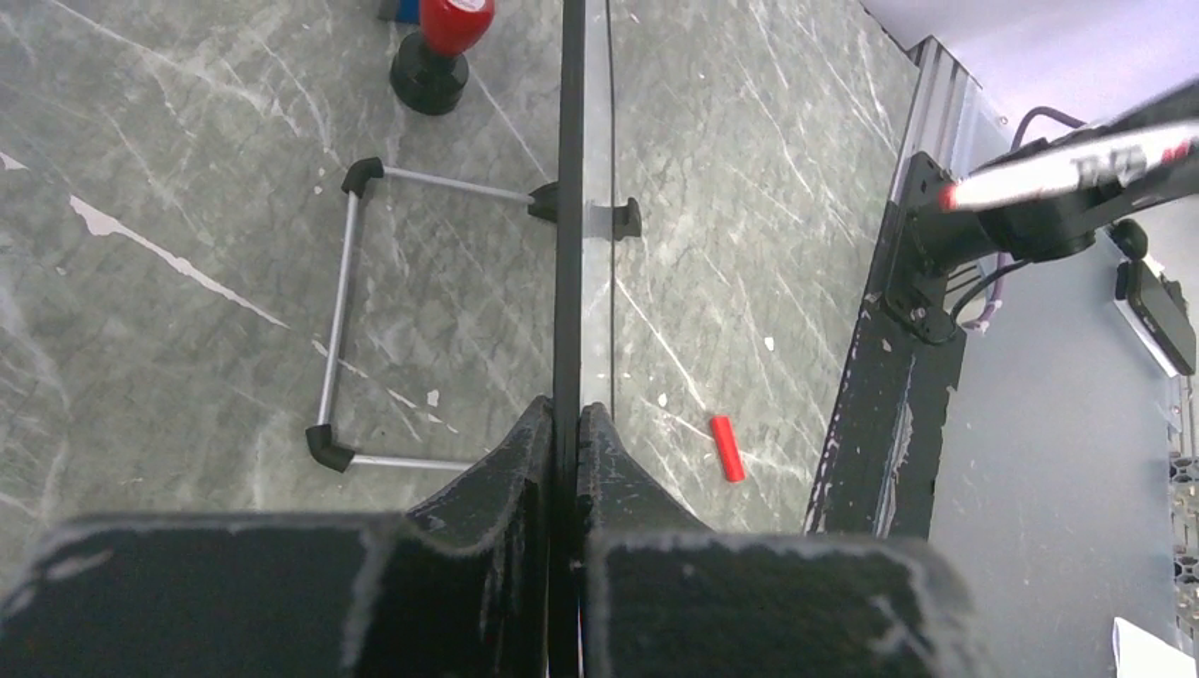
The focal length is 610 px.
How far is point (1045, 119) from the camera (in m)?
0.703
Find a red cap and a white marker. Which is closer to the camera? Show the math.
Red cap: pixel (721, 430), depth ≈ 38.6 cm
White marker: pixel (1072, 168), depth ≈ 15.3 cm
Comparison: 15.3 < 38.6
Closer: white marker
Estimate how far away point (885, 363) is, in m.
0.491
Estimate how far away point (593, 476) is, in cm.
9.5
